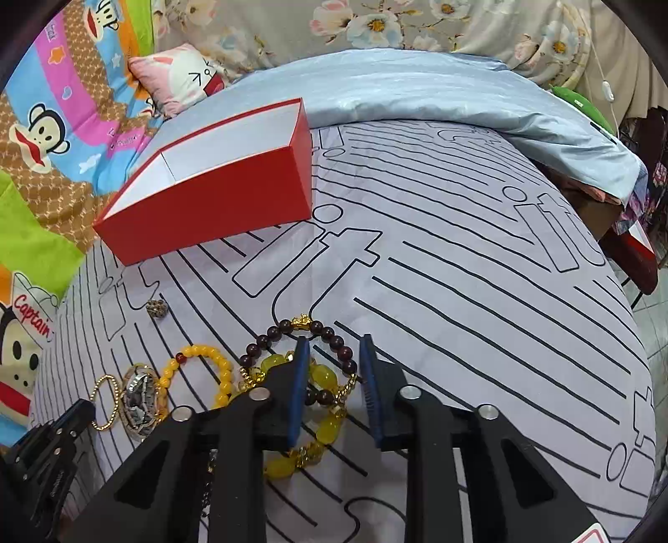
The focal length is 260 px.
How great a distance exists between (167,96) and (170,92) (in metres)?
0.018

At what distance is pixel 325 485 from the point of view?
0.311 feet

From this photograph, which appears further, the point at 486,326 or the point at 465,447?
the point at 486,326

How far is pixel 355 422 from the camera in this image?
0.113m

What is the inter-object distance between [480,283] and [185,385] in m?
0.198

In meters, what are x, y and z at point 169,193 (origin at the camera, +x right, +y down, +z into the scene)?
(-0.130, -0.069, 0.164)

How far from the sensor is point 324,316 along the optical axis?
0.151 metres

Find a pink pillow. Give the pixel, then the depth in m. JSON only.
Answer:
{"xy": [184, 84], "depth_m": 0.610}

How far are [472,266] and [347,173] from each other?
0.153 metres

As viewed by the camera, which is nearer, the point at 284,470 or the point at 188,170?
the point at 284,470

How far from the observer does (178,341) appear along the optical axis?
0.512 ft

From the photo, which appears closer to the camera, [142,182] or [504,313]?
[504,313]

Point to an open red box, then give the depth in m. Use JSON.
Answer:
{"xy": [209, 201], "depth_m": 0.178}

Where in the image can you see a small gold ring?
(157, 308)

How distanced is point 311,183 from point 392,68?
61.7 centimetres

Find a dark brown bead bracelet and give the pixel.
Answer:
(272, 334)

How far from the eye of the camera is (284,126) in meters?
0.293

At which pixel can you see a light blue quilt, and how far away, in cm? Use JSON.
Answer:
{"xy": [418, 92], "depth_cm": 33.1}

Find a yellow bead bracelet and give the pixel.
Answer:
[326, 430]

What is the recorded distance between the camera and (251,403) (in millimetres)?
71

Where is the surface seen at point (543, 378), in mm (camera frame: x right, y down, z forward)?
(115, 54, 101)

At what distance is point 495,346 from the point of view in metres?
0.120

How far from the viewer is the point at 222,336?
15.3cm
